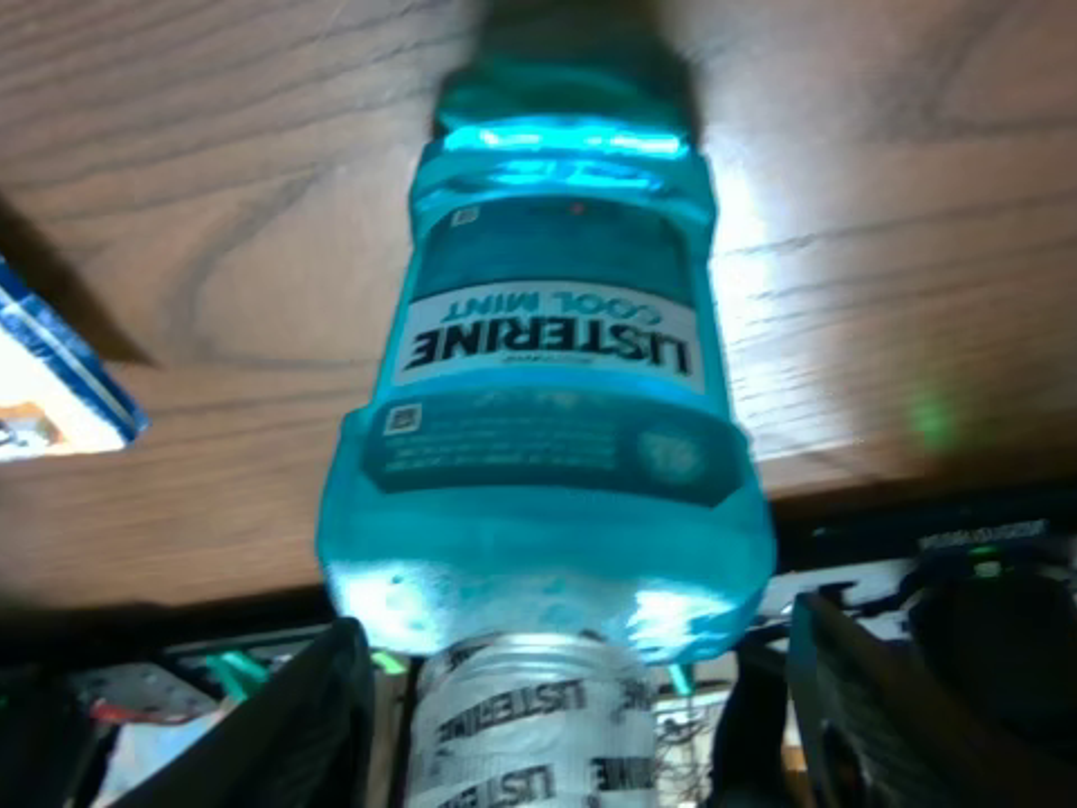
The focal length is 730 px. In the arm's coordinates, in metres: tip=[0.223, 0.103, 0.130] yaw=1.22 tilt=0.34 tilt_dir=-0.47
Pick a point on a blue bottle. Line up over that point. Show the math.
Blue bottle: at (544, 501)
Where the gripper would land: (557, 667)
Gap right in the image ≈ -0.002 m
Gap up in the image ≈ 0.010 m
Image right, in the arm's axes = (cos(yaw), sin(yaw)) = (cos(1.22), sin(1.22)) = (0.344, 0.939)
Image up, in the arm's axes = (-sin(yaw), cos(yaw)) = (-0.939, 0.344)
Move = gap right * image right + gap up * image up = -0.002 * (0.344, 0.939) + 0.010 * (-0.939, 0.344) = (-0.010, 0.002) m
Goal = tip + move = (0.223, 0.103) + (-0.010, 0.002) = (0.213, 0.105) m
Length of the move = sqrt((-0.010)^2 + 0.002^2) = 0.010 m
Lined up before the move (within 0.02 m)? 0.010 < 0.02, so yes
